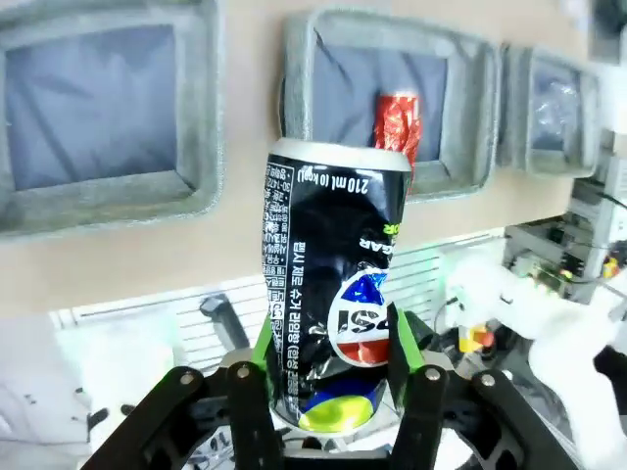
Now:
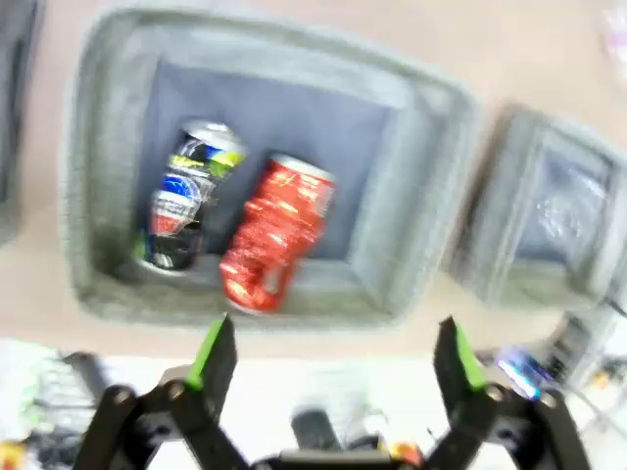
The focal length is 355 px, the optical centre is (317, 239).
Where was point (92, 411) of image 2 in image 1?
hidden
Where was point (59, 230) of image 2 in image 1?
[251, 170]
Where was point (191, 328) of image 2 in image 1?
hidden
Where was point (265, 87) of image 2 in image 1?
[383, 54]
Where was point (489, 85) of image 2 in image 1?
[494, 36]
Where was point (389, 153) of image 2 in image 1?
[451, 86]
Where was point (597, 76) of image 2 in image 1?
[556, 16]
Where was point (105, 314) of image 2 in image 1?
hidden
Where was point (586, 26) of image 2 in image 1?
out of view
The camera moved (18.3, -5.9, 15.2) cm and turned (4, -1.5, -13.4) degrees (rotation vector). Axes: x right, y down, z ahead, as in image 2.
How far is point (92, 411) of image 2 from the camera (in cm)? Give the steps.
Match in image 1: hidden, so can't triangulate
Depth by eye ≈ 48.6 cm
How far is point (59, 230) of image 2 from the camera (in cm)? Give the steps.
Match in image 1: (251, 170)
Lens distortion: too large to triangulate
Depth by eye ≈ 26.0 cm
